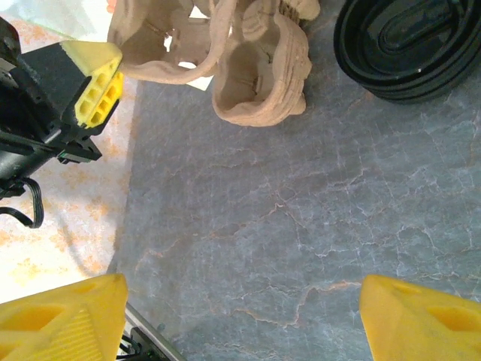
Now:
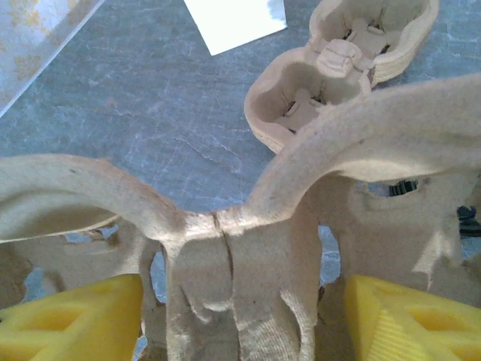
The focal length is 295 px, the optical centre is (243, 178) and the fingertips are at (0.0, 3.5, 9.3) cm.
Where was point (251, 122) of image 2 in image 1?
[223, 117]
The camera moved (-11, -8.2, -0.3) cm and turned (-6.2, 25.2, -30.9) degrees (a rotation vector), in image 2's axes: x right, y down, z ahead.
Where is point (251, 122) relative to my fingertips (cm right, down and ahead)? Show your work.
In image 1: (223, 117)
Lens distortion: small
With the camera's turn undone = (223, 117) rotated by (6.2, -25.2, 30.9) degrees = (135, 36)
Disparity in x = 135 - 251 = -116 px
Pixels from centre = 135 - 243 = -108 px
Depth = (focal length * move right - pixels from centre * move ahead) / disparity = (295 * (-11) - (-108) * (-0.3)) / (-116) = (-3245 - 32.4) / (-116) = -3277.4 / (-116) = 28.3 cm
Right of the camera = (x - centre x) * depth / focal length = (251 - 243) * 28.3 / 295 = 0.8 cm
Down from the camera = (y - centre y) * depth / focal length = (122 - 178) * 28.3 / 295 = -5.4 cm
Offset = (right, down, depth) - fingertips = (0.8, -5.4, 28.3) - (0.0, 3.5, 9.3) = (0.8, -8.9, 19.0) cm
Between the fingers? no
